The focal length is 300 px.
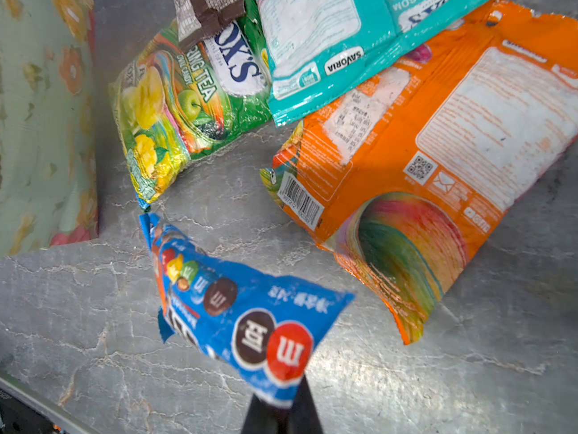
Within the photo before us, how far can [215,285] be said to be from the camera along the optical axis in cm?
9.0

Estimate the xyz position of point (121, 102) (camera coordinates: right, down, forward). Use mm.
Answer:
(-137, -88, 238)

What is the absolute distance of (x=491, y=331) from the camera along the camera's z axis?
16.6cm

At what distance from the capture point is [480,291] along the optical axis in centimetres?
16.9

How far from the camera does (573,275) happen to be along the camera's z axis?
155 mm

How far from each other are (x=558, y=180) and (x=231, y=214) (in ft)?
0.646

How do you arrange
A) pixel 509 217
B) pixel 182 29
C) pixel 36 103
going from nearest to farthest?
pixel 509 217 → pixel 36 103 → pixel 182 29

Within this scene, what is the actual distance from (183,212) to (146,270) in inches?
2.42

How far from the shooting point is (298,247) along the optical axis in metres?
0.209

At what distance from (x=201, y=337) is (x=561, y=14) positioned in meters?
0.226

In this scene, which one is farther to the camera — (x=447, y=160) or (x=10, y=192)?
(x=10, y=192)

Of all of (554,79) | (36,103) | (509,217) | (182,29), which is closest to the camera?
(554,79)

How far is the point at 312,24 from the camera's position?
0.562 ft

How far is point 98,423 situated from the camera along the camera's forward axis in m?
0.278

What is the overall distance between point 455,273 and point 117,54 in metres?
0.339

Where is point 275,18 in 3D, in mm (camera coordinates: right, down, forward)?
(-9, -116, 186)

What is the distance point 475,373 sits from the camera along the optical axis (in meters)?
0.169

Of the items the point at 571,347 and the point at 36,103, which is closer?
the point at 571,347

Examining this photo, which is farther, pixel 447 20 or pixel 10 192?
pixel 10 192

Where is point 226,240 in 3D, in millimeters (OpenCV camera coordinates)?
(-49, 17, 232)

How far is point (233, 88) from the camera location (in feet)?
0.656

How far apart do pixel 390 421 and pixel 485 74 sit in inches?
7.30

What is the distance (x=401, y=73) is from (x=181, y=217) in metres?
0.189
